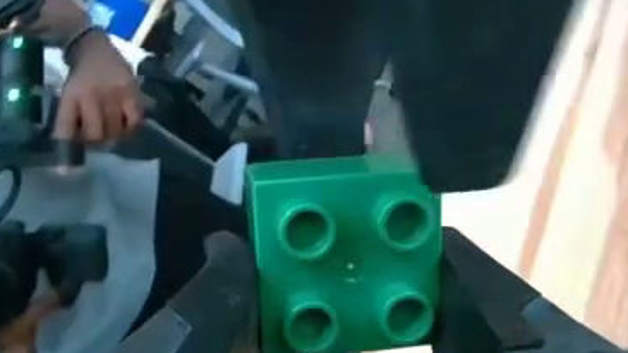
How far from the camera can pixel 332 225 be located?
0.091 m

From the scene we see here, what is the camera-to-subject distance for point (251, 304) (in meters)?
0.082

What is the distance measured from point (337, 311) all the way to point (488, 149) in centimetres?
3.8

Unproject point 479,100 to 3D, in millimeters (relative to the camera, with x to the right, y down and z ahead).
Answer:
(20, -10, 71)

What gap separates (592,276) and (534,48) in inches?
13.46

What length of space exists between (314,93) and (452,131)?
5.6 centimetres

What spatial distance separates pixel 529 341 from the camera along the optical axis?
0.223 ft

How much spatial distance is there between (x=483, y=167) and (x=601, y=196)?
1.197 feet

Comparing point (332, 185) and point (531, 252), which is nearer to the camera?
point (332, 185)

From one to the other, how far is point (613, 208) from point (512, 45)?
0.359 meters

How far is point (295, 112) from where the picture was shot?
12.1 centimetres

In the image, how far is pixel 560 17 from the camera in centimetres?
7.2

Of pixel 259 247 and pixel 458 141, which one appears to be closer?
pixel 458 141

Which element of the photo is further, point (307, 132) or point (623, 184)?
point (623, 184)

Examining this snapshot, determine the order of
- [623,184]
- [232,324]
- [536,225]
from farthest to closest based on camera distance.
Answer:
[536,225], [623,184], [232,324]

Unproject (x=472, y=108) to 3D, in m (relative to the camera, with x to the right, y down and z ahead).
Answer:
(0.020, -0.008, 0.072)

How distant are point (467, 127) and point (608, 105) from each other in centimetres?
41.3

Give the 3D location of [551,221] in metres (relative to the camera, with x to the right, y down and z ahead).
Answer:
(0.169, 0.033, 0.417)

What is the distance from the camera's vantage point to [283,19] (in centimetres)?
12.5

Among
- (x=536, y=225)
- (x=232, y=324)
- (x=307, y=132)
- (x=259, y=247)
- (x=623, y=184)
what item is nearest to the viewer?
(x=232, y=324)

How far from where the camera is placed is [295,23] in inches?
4.94

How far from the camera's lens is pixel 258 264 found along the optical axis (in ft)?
0.307

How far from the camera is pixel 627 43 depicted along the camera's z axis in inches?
17.68
